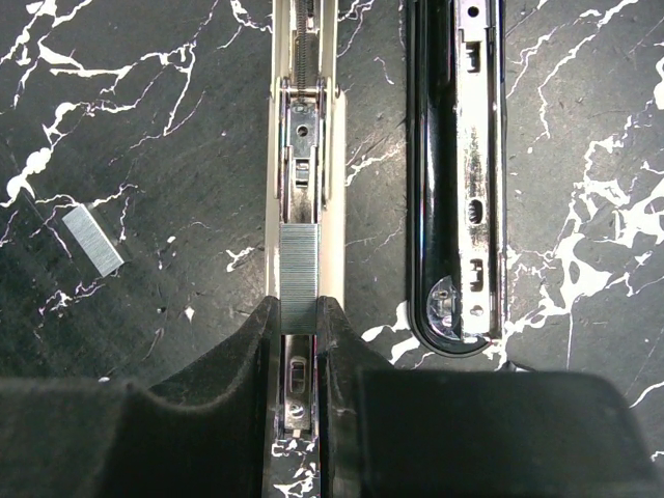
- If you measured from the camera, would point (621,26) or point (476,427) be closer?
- point (476,427)
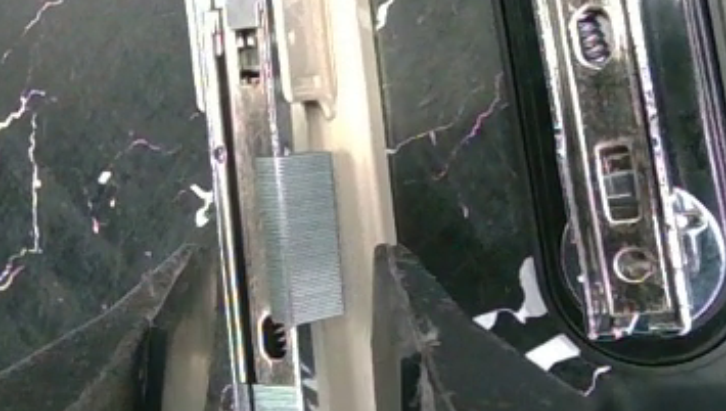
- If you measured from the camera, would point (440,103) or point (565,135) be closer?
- point (565,135)
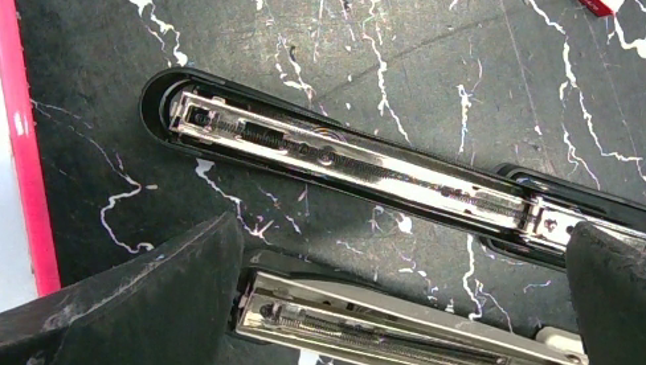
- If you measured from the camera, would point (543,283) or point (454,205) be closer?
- point (454,205)
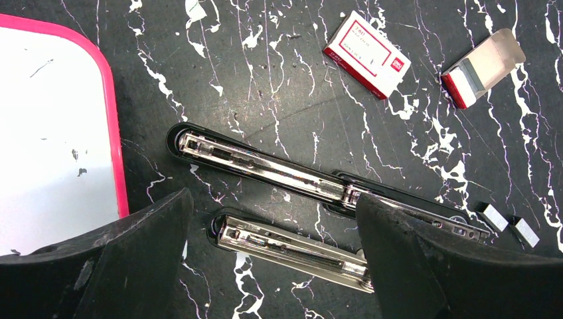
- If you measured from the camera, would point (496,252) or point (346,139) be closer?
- point (496,252)
